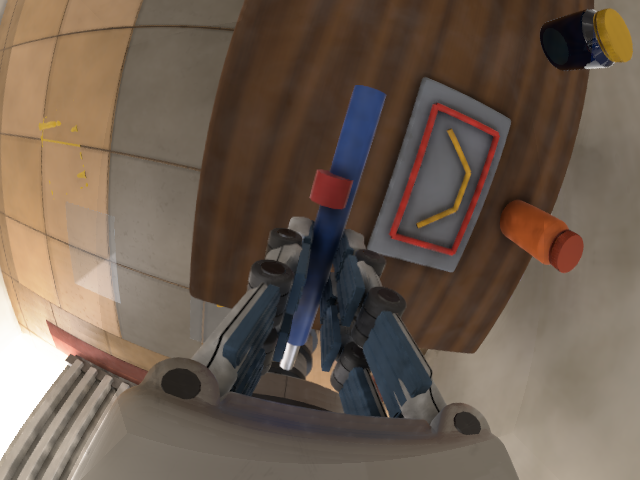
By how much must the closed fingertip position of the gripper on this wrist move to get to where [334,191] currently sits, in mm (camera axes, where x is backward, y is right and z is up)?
(20, 8, 42)

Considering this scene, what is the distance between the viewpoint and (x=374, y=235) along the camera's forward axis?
33.7 cm

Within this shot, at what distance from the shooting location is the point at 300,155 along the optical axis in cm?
31.1

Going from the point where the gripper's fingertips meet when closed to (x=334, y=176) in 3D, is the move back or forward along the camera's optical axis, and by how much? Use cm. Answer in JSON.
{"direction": "back", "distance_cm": 1.9}

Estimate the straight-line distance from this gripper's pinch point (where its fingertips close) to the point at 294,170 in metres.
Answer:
0.199

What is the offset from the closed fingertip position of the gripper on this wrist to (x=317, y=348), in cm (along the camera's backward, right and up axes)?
(-129.7, -1.1, -55.9)

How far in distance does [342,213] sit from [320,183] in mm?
20

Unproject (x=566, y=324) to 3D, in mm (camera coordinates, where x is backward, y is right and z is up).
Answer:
(-642, 787, -270)

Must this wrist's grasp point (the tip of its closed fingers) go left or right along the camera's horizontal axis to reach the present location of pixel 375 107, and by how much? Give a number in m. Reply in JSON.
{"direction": "right", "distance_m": 0.027}

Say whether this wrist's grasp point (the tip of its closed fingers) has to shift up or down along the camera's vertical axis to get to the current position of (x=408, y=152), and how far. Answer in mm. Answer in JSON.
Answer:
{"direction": "up", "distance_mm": 118}

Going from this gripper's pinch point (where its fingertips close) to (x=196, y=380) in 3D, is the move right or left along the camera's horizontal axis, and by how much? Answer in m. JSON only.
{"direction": "left", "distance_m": 0.021}

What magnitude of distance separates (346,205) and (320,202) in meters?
0.015

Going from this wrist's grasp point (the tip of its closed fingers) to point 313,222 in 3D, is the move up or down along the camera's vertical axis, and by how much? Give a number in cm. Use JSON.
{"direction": "up", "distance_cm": 2.9}

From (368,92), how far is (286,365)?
0.173 metres

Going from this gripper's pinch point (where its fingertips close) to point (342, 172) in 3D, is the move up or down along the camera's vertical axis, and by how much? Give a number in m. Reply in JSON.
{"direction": "up", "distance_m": 0.051}

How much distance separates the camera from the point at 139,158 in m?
1.066

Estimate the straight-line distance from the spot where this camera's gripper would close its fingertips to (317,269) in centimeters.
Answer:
0.5

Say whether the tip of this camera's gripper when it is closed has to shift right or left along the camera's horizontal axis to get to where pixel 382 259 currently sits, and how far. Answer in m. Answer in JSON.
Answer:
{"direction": "right", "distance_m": 0.031}

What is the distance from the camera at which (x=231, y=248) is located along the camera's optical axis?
356 mm

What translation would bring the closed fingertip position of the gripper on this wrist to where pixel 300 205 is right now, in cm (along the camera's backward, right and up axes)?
(-18.6, -2.1, 6.0)
